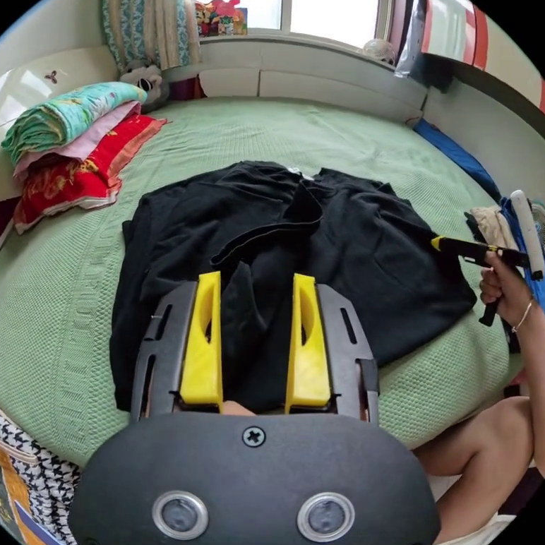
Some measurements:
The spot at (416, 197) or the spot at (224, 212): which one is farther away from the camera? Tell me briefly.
the spot at (416, 197)
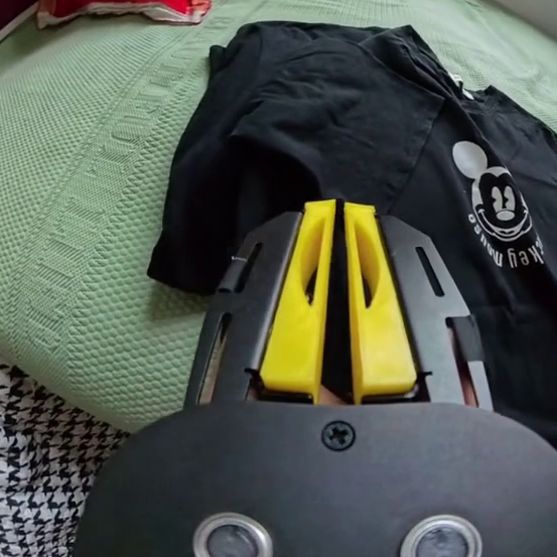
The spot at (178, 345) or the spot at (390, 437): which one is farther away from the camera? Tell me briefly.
the spot at (178, 345)
